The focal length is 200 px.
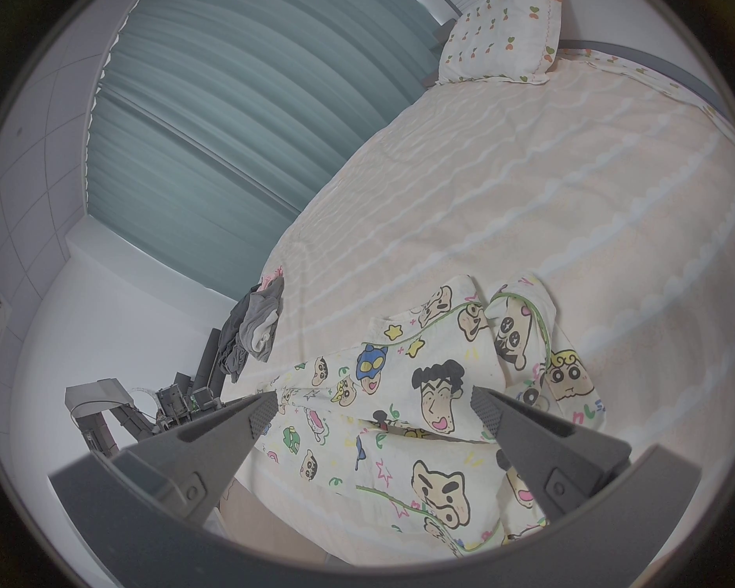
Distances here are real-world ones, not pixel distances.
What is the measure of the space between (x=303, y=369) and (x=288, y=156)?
151.3 centimetres

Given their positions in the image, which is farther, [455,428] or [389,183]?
[389,183]

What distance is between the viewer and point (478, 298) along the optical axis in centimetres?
17.4

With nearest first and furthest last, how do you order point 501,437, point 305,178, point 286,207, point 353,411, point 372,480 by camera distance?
point 501,437 < point 372,480 < point 353,411 < point 305,178 < point 286,207

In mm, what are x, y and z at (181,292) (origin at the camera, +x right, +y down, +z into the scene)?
(-2213, -12, 1894)

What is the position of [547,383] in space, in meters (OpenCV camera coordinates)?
(0.131, 0.065, 0.109)

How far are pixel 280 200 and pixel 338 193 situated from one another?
95.3 cm

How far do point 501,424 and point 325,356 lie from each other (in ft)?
0.929

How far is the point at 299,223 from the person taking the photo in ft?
3.878

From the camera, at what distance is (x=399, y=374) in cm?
18.3

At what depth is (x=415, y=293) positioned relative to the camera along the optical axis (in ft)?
0.829

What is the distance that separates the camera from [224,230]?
165.5 centimetres

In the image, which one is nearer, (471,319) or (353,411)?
(471,319)

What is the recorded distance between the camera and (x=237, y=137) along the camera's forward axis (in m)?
1.062

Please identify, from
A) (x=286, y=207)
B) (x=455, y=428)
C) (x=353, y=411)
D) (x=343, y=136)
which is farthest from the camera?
(x=286, y=207)

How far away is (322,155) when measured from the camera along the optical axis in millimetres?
1263

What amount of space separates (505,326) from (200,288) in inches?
115.50

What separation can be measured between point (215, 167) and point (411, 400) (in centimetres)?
192.3

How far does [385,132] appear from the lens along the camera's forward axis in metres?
0.816

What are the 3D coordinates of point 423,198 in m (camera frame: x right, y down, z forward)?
(0.099, -0.167, 0.330)

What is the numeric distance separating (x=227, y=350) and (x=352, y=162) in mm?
1077

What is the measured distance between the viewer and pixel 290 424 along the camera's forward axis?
0.285 meters
